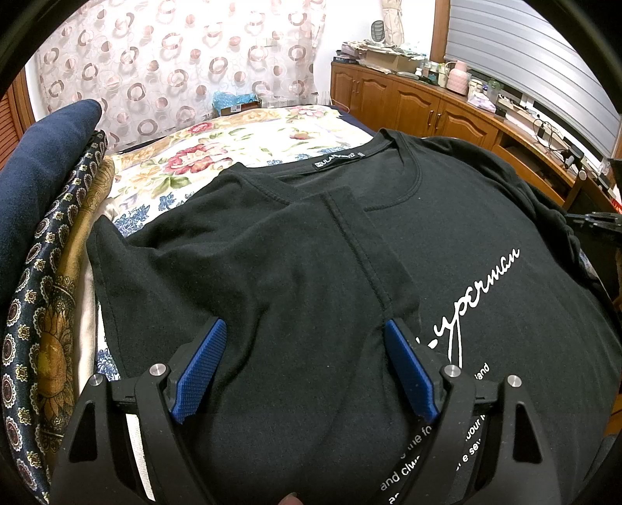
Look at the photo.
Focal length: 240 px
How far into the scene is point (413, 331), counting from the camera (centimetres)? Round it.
around 12 cm
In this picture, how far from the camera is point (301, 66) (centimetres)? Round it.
around 137 cm
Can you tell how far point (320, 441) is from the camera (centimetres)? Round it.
around 8 cm
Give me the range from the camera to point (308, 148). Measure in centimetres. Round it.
around 76 cm
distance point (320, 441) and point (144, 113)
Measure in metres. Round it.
around 1.90 m
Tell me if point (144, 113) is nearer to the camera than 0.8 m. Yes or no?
no
